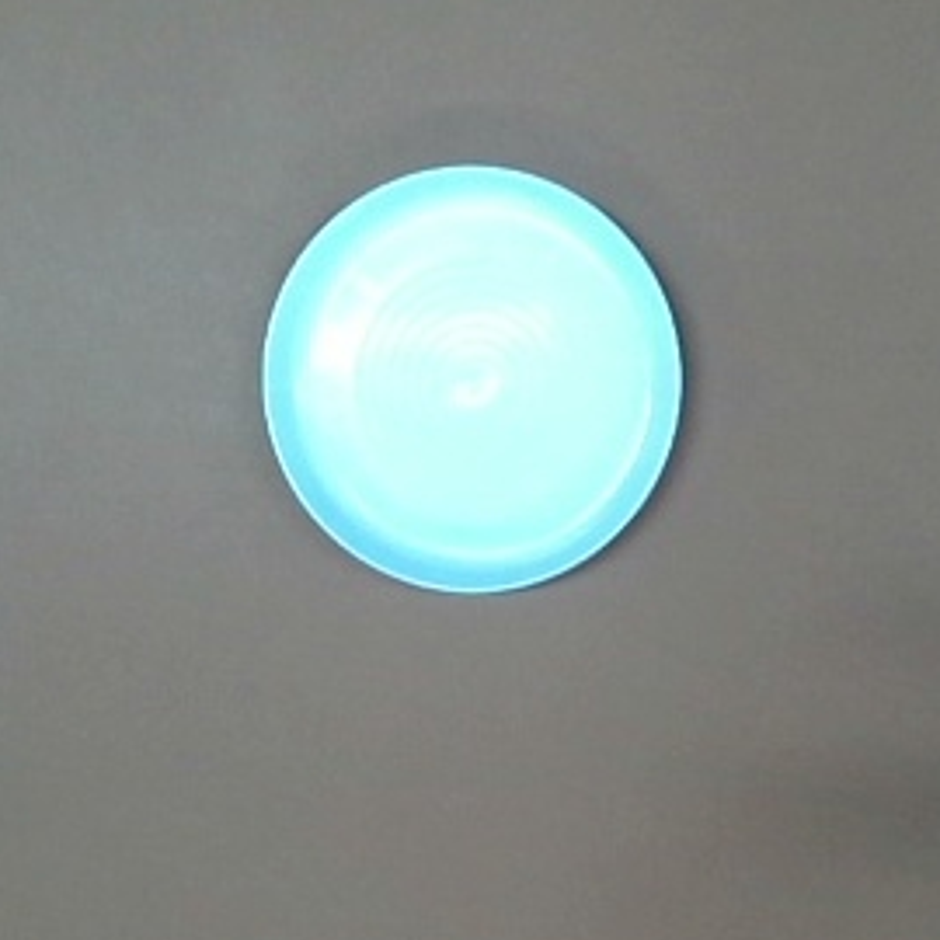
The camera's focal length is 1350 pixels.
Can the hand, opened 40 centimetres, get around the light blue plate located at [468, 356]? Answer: yes
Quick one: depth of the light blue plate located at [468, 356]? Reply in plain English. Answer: From where the picture was taken, the light blue plate located at [468, 356] is about 60.1 centimetres away.
